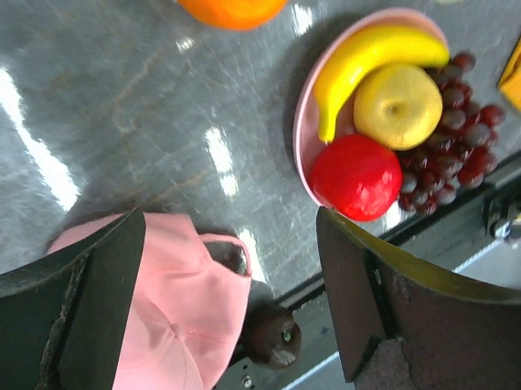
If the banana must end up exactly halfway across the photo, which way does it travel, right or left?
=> Left
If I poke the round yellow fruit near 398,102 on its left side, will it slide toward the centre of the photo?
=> No
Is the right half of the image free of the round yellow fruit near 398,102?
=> No
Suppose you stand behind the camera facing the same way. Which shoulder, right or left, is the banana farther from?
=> Left
